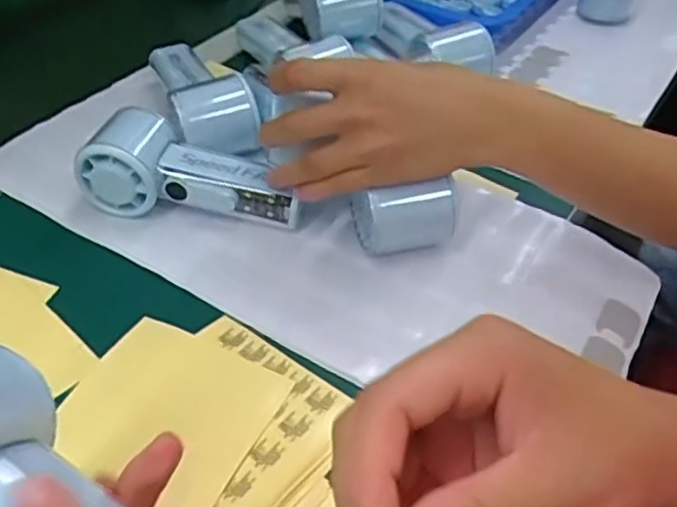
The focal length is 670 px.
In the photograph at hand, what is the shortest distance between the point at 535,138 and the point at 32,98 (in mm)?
748

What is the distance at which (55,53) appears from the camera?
0.841m

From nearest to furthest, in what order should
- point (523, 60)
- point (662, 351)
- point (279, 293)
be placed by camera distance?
point (279, 293) < point (523, 60) < point (662, 351)

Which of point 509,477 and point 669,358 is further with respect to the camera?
point 669,358

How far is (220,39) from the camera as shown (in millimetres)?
644

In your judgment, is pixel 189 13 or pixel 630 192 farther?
pixel 189 13

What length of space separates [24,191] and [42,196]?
16 millimetres

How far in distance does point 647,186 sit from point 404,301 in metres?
0.156

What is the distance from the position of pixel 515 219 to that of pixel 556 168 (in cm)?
8.5

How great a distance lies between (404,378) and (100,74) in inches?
29.94

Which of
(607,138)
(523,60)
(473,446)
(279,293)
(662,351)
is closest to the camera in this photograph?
(473,446)

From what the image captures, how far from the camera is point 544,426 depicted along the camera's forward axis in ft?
0.651

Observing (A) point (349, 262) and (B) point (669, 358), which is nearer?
(A) point (349, 262)

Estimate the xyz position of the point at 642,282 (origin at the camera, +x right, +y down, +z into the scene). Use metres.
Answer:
(0.205, 0.020, 0.453)

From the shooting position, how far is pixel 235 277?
43.2 cm

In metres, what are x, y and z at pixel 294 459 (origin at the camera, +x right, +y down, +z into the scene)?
(-0.022, 0.105, 0.342)

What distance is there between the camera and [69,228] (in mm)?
468

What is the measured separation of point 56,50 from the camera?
83.5cm

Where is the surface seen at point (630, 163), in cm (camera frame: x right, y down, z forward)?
(16.8, -5.2, 38.7)

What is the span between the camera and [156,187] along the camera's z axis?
0.453 meters

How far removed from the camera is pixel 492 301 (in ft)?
1.407

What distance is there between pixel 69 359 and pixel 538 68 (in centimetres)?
49.6

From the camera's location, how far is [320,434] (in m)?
0.350
